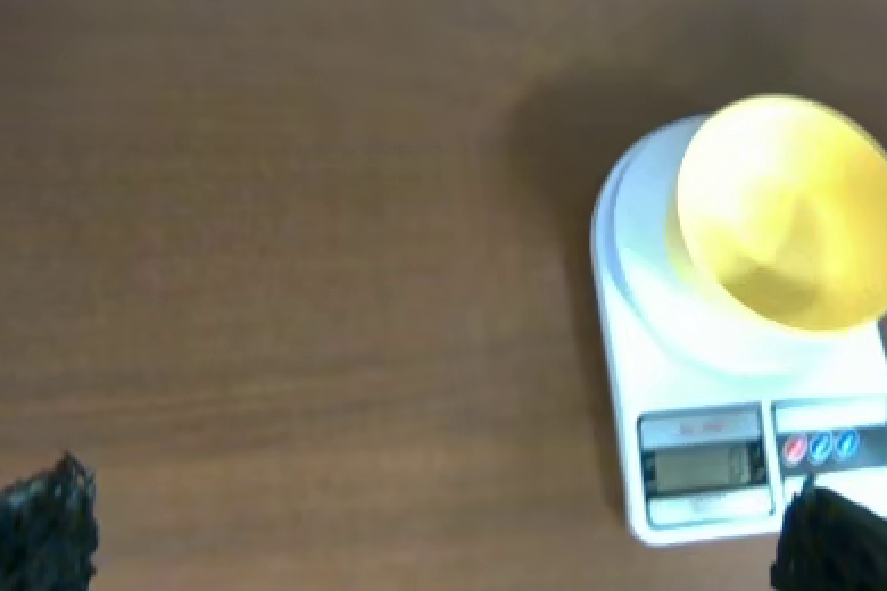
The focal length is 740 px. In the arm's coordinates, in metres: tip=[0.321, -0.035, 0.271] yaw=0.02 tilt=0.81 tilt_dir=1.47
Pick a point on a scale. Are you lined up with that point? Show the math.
Scale: pixel (753, 405)
Going straight down, the gripper lands at: (374, 520)
Offset right in the picture ≈ 0.191 m
Offset up in the picture ≈ 0.057 m
Picture right, in the arm's axes = (cos(yaw), sin(yaw)) = (cos(0.02), sin(0.02)) = (1.000, 0.020)
Picture up, in the arm's axes = (-sin(yaw), cos(yaw)) = (-0.020, 1.000)
Move = offset right × picture right + offset up × picture up = 0.191 × (1.000, 0.020) + 0.057 × (-0.020, 1.000) = (0.190, 0.061) m
New position = tip + move = (0.321, -0.035) + (0.190, 0.061) = (0.511, 0.026) m
Length of the move = √(0.190² + 0.061²) = 0.200 m
Lined up (within 0.02 m)? 0.200 ≥ 0.02, so no
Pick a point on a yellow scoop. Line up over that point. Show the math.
Yellow scoop: pixel (794, 230)
Going straight down, the gripper lands at: (374, 520)
Offset right in the picture ≈ 0.215 m
Offset up in the picture ≈ 0.147 m
Picture right, in the arm's axes = (cos(yaw), sin(yaw)) = (cos(0.02), sin(0.02)) = (1.000, 0.020)
Picture up, in the arm's axes = (-sin(yaw), cos(yaw)) = (-0.020, 1.000)
Move = offset right × picture right + offset up × picture up = 0.215 × (1.000, 0.020) + 0.147 × (-0.020, 1.000) = (0.212, 0.151) m
New position = tip + move = (0.321, -0.035) + (0.212, 0.151) = (0.533, 0.116) m
Length of the move = √(0.212² + 0.151²) = 0.260 m
Lined up to begin with (within 0.02 m)? 0.260 ≥ 0.02, so no
